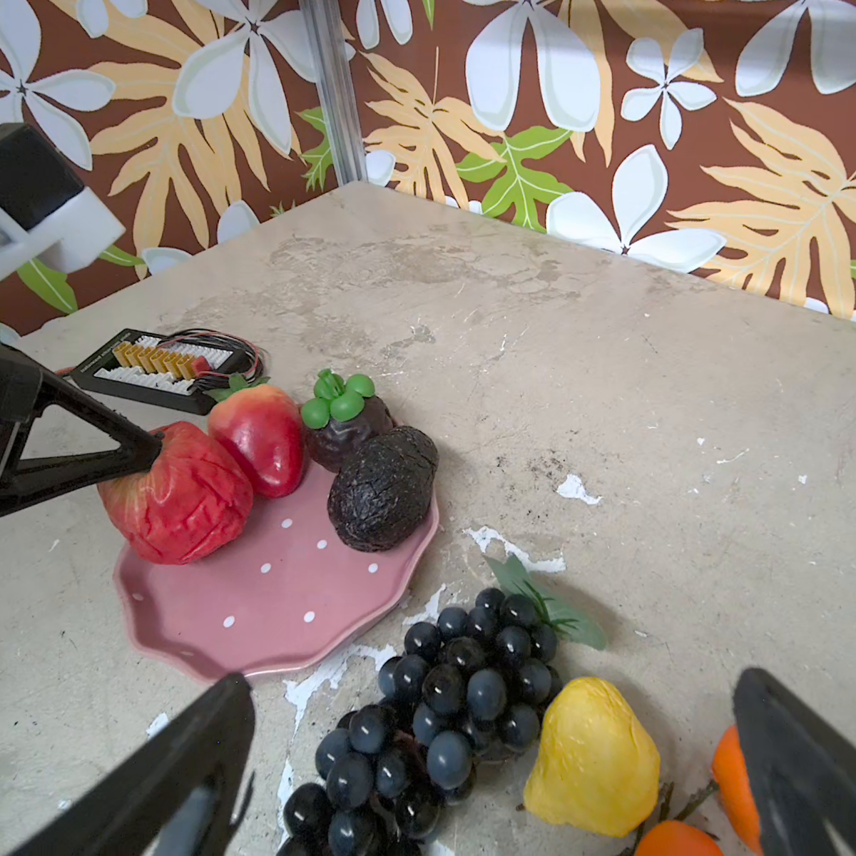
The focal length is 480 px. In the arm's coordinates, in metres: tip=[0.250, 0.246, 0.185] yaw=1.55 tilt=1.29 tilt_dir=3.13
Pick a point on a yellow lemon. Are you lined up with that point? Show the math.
Yellow lemon: at (593, 780)
Spot straight below the gripper: below the picture
Gap right in the picture ≈ 0.038 m
Gap up in the picture ≈ 0.017 m
Picture right, in the arm's axes = (cos(yaw), sin(yaw)) = (cos(1.55), sin(1.55)) = (0.021, 1.000)
Picture up, in the arm's axes = (-sin(yaw), cos(yaw)) = (-1.000, 0.021)
Move = gap right × picture right + gap up × picture up = 0.038 × (0.021, 1.000) + 0.017 × (-1.000, 0.021) = (-0.016, 0.038) m
Goal = tip + move = (0.250, 0.246) + (-0.016, 0.038) = (0.234, 0.284) m
Distance to move = √((-0.016)² + 0.038²) = 0.041 m
Lined up (within 0.02 m)? 0.041 ≥ 0.02, so no
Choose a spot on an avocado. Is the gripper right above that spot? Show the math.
Avocado: at (384, 486)
Spot straight below the gripper: below the picture
Gap right in the picture ≈ -0.064 m
Gap up in the picture ≈ 0.142 m
Picture right, in the arm's axes = (cos(yaw), sin(yaw)) = (cos(1.55), sin(1.55)) = (0.021, 1.000)
Picture up, in the arm's axes = (-sin(yaw), cos(yaw)) = (-1.000, 0.021)
Move = gap right × picture right + gap up × picture up = -0.064 × (0.021, 1.000) + 0.142 × (-1.000, 0.021) = (-0.143, -0.061) m
Goal = tip + move = (0.250, 0.246) + (-0.143, -0.061) = (0.107, 0.185) m
Distance to move = √((-0.143)² + (-0.061)²) = 0.155 m
Lined up (within 0.02 m)? 0.155 ≥ 0.02, so no
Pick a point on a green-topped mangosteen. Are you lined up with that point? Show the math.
Green-topped mangosteen: at (345, 414)
Spot straight below the gripper: below the picture
Gap right in the picture ≈ -0.096 m
Gap up in the picture ≈ 0.193 m
Picture right, in the arm's axes = (cos(yaw), sin(yaw)) = (cos(1.55), sin(1.55)) = (0.021, 1.000)
Picture up, in the arm's axes = (-sin(yaw), cos(yaw)) = (-1.000, 0.021)
Move = gap right × picture right + gap up × picture up = -0.096 × (0.021, 1.000) + 0.193 × (-1.000, 0.021) = (-0.195, -0.092) m
Goal = tip + move = (0.250, 0.246) + (-0.195, -0.092) = (0.055, 0.154) m
Distance to move = √((-0.195)² + (-0.092)²) = 0.216 m
Lined up (within 0.02 m)? 0.216 ≥ 0.02, so no
